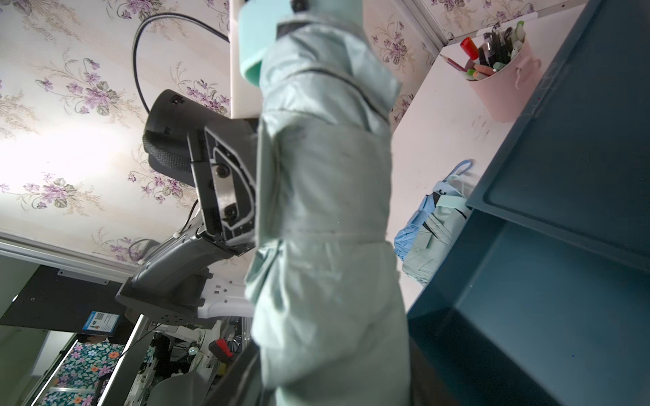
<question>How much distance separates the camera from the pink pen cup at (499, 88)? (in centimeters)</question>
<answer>40 cm</answer>
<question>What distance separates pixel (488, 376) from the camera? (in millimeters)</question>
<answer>70 mm</answer>
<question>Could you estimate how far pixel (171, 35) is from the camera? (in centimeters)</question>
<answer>53 cm</answer>
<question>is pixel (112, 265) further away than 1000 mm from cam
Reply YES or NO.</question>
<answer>NO</answer>
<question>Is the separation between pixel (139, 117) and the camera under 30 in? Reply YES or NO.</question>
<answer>YES</answer>
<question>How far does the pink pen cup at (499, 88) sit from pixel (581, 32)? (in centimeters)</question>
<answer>25 cm</answer>
